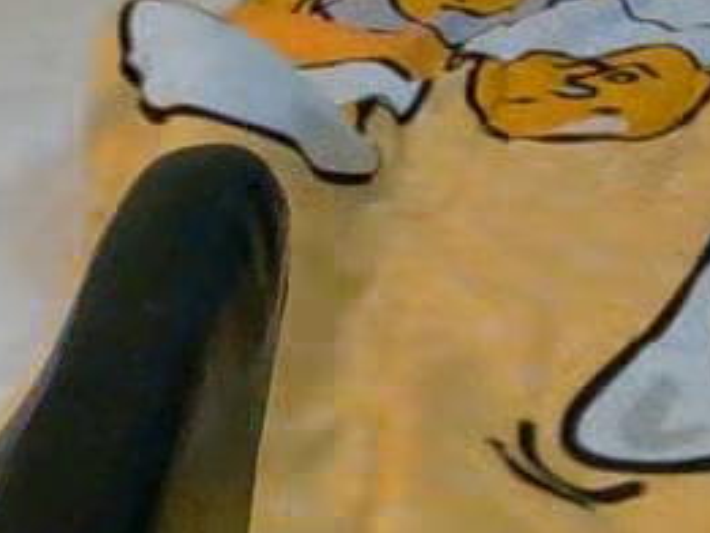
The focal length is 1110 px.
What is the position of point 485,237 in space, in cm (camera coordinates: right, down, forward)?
(4.9, -1.1, 41.5)

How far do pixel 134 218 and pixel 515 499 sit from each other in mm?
215

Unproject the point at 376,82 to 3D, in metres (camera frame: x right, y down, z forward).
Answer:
(0.011, -0.094, 0.563)

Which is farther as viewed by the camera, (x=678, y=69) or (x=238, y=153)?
(x=678, y=69)

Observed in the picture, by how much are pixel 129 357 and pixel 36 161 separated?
51.0cm

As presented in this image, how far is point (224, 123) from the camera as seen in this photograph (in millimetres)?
377

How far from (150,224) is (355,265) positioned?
1.035 ft

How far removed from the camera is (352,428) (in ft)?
1.042

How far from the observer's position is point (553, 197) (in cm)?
44.3

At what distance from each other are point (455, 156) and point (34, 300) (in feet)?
0.599

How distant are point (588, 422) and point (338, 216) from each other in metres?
0.131

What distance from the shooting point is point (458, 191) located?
450 millimetres

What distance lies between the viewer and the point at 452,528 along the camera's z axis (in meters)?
0.279

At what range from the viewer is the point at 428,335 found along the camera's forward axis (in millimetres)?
357

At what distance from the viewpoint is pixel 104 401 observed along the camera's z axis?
0.067 metres

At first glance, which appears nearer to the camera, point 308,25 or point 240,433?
point 240,433

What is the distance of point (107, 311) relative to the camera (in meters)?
0.075

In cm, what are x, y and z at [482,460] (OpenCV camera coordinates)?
(3.4, 5.2, 29.9)

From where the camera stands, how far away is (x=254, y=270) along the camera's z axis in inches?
3.60

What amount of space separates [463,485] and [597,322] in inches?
3.80

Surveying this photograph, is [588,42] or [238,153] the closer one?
[238,153]

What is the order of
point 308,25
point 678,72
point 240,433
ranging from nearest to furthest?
point 240,433
point 678,72
point 308,25

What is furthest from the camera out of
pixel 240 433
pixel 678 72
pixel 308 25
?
pixel 308 25
